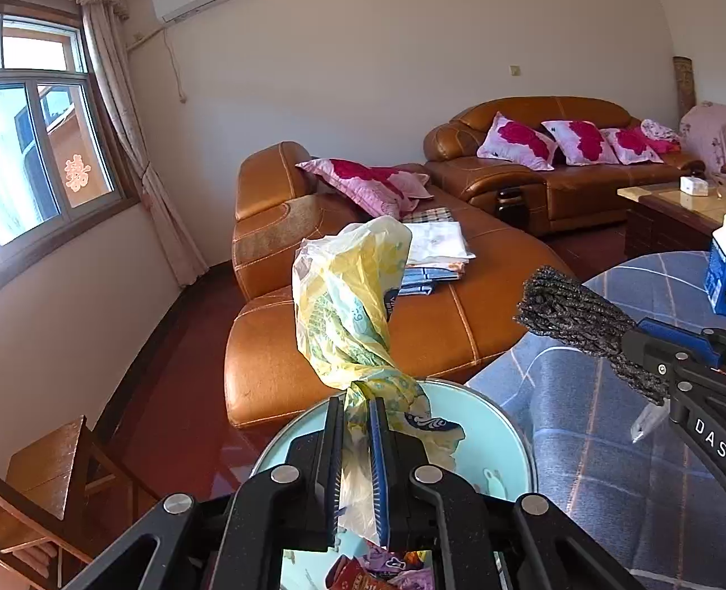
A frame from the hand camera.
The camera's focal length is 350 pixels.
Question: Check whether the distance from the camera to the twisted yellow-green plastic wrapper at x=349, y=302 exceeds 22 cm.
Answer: nope

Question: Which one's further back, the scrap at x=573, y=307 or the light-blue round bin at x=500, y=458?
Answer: It would be the light-blue round bin.

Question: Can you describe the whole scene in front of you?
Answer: I'm looking at a living room with brown leather sofas, pink and white cushions and a window with a curtain on the left. In front of me, my gripper is at a crumpled yellow and white plastic bag over a light-blue round container. A blue checked cloth is on the right, and a wooden chair is at the lower left.

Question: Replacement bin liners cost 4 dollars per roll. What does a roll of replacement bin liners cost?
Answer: A roll of replacement bin liners costs 4 dollars.

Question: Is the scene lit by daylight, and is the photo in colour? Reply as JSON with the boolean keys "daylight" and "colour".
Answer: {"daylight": true, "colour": true}

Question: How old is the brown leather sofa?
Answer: Can't tell from the photo.

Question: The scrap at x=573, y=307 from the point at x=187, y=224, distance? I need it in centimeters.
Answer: About 269.9 cm.

